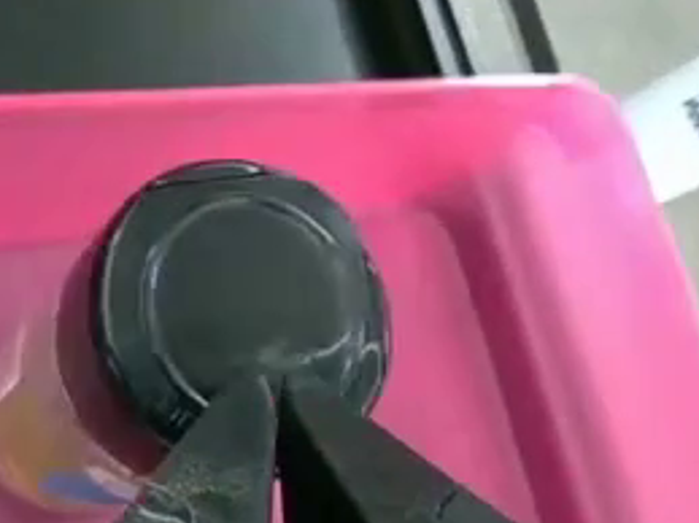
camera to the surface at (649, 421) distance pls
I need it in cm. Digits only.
23.1
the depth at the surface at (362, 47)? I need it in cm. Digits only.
29.1
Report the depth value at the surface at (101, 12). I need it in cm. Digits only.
24.2
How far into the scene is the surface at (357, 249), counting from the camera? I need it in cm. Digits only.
12.8
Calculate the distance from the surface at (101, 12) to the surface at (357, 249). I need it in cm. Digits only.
15.1
